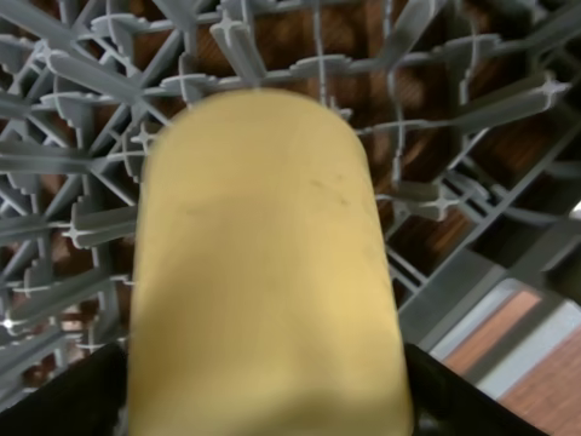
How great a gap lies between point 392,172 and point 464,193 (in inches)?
1.60

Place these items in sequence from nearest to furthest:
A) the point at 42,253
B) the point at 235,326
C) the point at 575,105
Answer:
the point at 235,326, the point at 575,105, the point at 42,253

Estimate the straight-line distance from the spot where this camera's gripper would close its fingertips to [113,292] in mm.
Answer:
192

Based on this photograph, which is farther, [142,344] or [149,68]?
[149,68]

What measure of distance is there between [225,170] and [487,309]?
165 millimetres

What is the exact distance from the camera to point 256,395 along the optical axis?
0.07 m

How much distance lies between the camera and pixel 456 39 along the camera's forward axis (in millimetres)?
203

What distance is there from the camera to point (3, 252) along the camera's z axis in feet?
0.81

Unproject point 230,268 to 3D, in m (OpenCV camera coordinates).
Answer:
(-0.012, 0.010, 0.078)

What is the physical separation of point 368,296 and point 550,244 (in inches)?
5.24

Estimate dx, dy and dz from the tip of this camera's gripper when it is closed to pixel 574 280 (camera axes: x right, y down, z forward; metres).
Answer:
(0.117, -0.010, 0.065)

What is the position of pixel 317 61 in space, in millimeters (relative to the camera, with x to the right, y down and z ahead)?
(14, -85, 214)

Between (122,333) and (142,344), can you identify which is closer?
(142,344)

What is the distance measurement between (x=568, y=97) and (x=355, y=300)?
21.0cm

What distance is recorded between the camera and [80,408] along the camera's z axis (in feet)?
0.22

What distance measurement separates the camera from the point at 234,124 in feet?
0.30

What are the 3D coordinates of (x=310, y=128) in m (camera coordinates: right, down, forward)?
(0.005, -0.021, 0.094)

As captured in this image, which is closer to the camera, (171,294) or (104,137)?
(171,294)

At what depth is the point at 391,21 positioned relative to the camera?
229mm

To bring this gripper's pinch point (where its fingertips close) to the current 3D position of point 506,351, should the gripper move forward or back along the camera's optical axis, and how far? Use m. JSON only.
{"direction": "forward", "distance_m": 0.066}

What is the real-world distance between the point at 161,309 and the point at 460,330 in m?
0.16

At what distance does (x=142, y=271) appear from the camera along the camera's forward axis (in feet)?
0.28

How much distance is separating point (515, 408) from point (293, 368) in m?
0.25

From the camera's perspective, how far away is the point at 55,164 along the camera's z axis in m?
0.21

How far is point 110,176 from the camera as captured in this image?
23.5 cm

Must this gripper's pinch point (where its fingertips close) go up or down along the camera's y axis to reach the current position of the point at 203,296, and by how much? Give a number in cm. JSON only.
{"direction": "up", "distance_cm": 1.9}

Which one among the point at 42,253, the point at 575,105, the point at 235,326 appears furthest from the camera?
the point at 42,253
